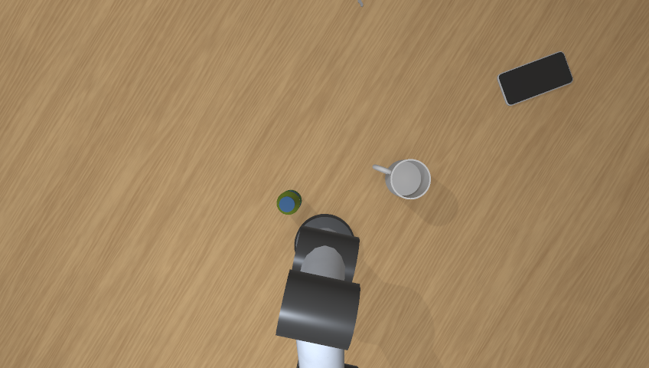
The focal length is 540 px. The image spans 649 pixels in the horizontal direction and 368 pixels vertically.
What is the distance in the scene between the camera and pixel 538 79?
115.9 cm

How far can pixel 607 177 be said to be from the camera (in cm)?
117.3

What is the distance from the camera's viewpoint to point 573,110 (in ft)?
3.834

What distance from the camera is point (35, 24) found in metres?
1.165

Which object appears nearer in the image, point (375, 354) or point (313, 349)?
point (313, 349)

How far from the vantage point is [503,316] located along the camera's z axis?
1181 mm

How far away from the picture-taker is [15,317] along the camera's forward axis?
1183 mm

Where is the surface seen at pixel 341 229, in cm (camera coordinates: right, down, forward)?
(3.6, 9.6, 114.2)

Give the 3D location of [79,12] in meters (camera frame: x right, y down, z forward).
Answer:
(-0.529, -0.369, 1.164)

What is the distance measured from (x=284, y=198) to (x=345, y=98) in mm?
274

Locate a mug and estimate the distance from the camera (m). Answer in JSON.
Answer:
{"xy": [406, 178], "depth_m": 1.169}

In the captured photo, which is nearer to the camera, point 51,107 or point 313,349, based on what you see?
point 313,349

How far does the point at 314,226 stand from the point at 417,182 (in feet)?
0.798

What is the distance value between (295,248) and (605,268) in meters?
0.679

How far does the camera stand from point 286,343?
1184 millimetres

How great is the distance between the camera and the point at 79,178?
1.174 m

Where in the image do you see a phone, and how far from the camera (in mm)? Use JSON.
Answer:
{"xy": [535, 78], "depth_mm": 1159}

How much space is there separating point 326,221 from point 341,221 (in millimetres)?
32

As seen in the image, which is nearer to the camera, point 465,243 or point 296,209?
point 296,209

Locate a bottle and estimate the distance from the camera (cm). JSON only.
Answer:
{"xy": [288, 202], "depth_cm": 104.6}
